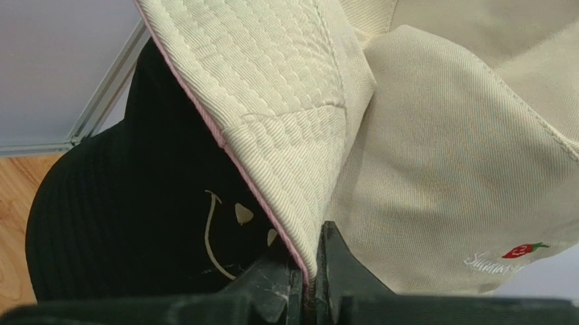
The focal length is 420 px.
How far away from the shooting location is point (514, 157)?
0.132 meters

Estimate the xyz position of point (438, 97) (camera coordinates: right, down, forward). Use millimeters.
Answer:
(52, -23, 144)

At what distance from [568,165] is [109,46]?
82.7 cm

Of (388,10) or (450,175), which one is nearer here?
(450,175)

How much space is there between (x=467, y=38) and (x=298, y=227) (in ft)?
0.417

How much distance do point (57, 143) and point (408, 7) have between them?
2.798 feet

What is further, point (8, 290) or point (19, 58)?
point (19, 58)

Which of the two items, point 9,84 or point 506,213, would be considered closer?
point 506,213

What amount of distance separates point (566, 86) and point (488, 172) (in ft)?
0.155

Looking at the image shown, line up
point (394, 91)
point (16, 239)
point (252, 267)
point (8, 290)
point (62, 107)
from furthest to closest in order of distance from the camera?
point (62, 107) → point (16, 239) → point (8, 290) → point (394, 91) → point (252, 267)

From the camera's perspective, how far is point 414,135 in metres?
0.147

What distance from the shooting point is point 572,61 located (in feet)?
0.503

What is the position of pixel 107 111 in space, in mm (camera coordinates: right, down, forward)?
(-371, -103, 895)

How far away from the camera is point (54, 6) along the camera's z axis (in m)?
0.676

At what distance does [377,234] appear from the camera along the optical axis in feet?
0.506

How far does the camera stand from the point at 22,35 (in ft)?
2.220

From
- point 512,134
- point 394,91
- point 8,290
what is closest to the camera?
point 512,134

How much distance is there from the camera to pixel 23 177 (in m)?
0.704

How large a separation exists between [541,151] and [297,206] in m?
0.084

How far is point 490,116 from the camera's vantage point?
0.135 metres

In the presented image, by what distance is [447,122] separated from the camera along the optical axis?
5.57 inches

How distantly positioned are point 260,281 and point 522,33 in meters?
0.151

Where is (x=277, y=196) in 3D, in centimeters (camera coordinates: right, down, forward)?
(-0.3, 0.8, 9.6)
